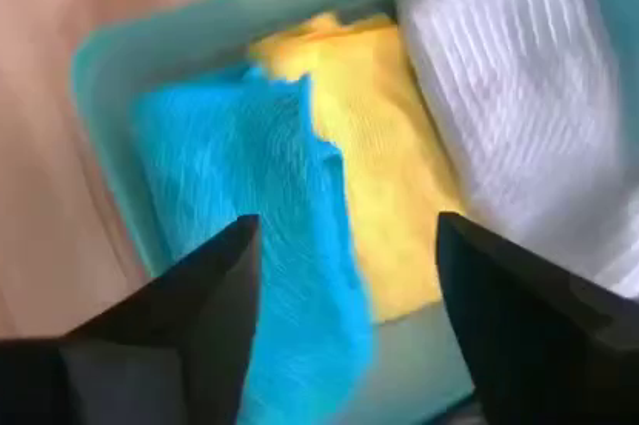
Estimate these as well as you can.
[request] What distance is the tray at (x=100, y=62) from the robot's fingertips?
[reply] 174 mm
